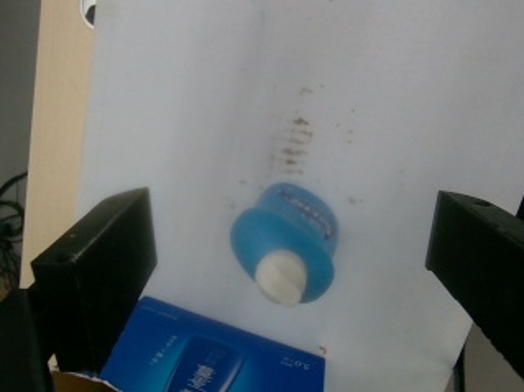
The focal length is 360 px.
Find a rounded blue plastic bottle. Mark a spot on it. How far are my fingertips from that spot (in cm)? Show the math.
Where the fingertips would meet: at (286, 220), depth ≈ 11.4 cm
Rounded blue plastic bottle: at (283, 235), depth ≈ 24.9 cm
Forward = object depth - fingertip depth = 24.9 - 11.4 = 13.5 cm
Right of the fingertips ≈ 0.9 cm
Down from the fingertips ≈ 1.9 cm
Straight-line distance = √(forward² + right² + down²) = √(13.5² + 0.9² + 1.9²) = 13.7 cm
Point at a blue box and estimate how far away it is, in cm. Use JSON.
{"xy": [179, 355], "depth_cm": 37.5}
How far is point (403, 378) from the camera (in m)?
0.416
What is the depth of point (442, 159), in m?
0.368
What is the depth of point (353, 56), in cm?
36.8
